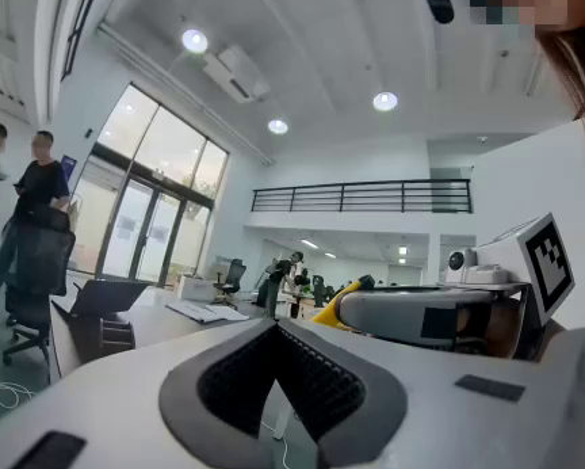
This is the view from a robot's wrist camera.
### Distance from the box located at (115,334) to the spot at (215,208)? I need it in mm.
5173

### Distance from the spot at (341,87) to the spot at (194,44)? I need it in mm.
3381

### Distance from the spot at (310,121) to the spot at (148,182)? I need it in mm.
4583

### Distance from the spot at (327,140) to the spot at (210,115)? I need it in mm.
3285

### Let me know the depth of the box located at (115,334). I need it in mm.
416

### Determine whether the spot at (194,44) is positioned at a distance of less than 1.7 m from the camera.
No.

